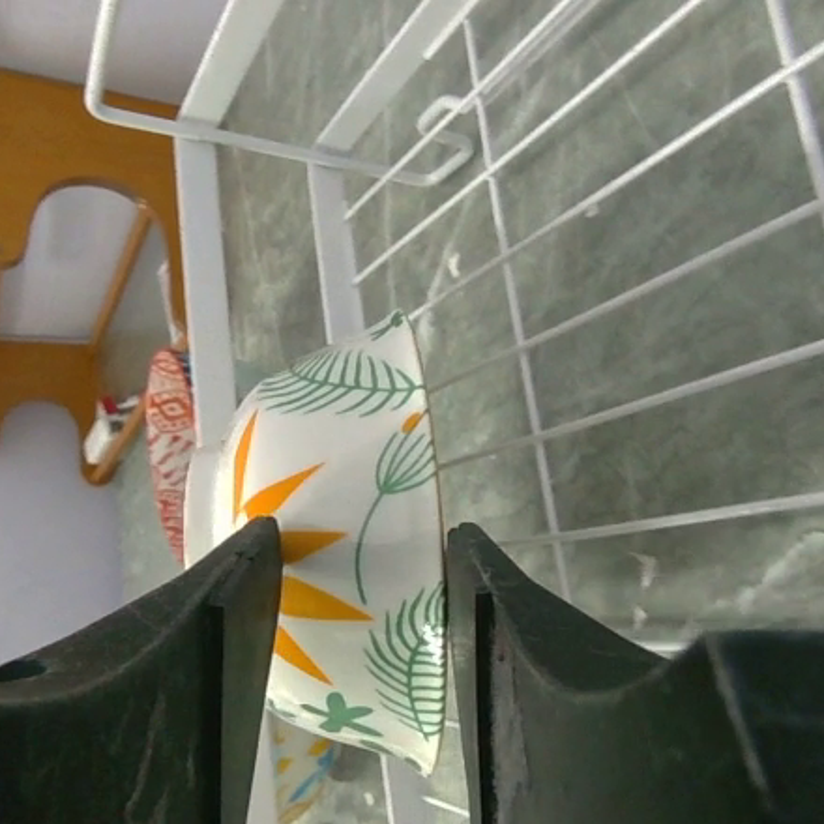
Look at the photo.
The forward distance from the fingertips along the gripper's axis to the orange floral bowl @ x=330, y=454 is 1.3 centimeters.
